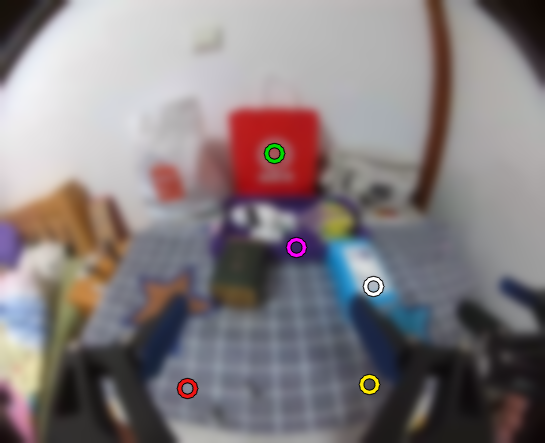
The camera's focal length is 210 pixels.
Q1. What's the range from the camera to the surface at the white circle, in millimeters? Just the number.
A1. 310

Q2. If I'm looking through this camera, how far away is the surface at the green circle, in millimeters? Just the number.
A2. 518

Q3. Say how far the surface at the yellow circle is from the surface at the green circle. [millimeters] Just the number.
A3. 542

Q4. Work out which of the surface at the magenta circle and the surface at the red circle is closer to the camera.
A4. surface at the red circle

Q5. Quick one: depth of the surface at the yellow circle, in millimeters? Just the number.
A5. 229

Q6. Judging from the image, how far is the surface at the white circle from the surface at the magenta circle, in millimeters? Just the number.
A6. 173

